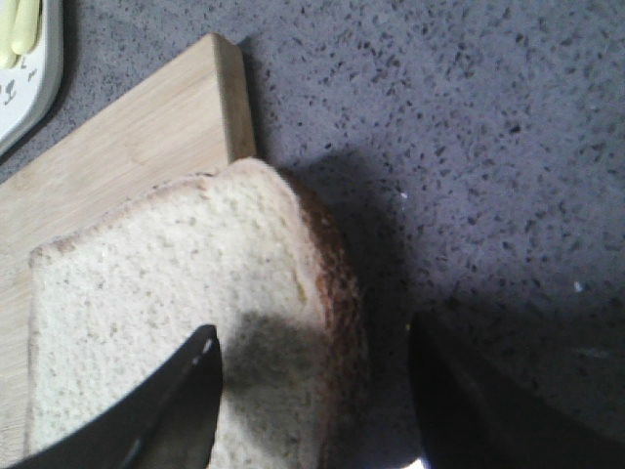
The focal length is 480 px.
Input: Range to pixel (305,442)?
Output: 11.2 centimetres.
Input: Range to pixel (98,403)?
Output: 15.8 centimetres.
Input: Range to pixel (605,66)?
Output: 12.1 centimetres.
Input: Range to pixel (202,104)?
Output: 18.3 centimetres.
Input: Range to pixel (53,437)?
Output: 16.9 centimetres.
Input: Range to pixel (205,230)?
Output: 14.4 centimetres.
